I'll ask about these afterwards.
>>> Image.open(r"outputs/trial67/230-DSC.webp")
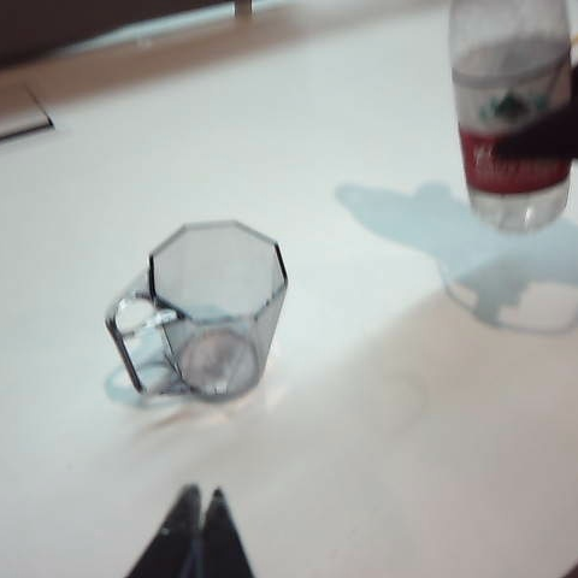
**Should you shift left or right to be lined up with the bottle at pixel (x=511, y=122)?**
Right

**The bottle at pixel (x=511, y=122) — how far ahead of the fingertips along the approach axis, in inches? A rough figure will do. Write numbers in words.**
Eleven inches

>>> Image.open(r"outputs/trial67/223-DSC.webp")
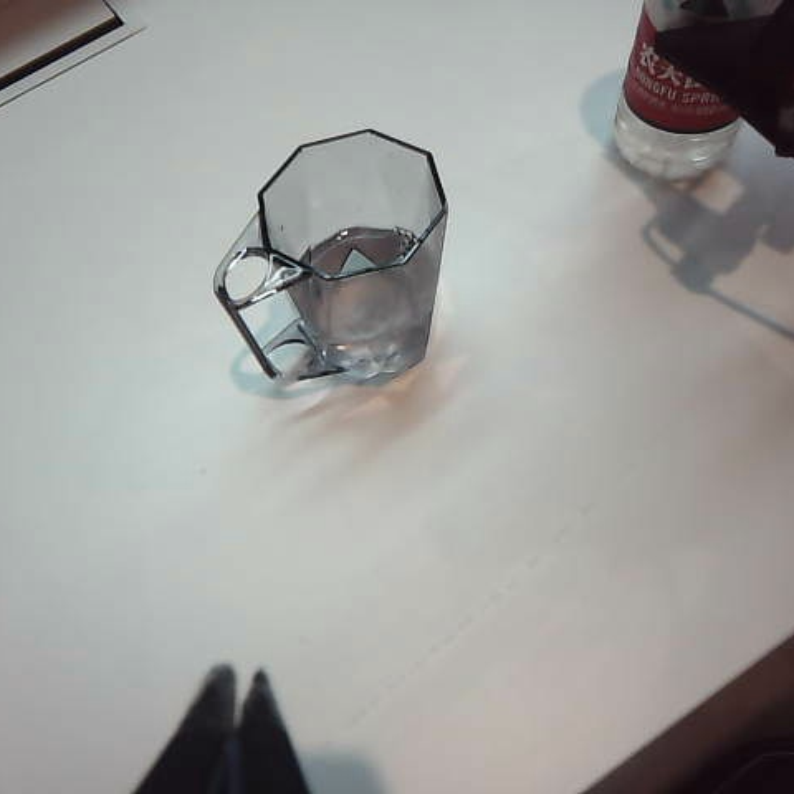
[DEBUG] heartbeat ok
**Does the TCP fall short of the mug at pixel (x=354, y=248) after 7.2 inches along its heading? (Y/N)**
Y

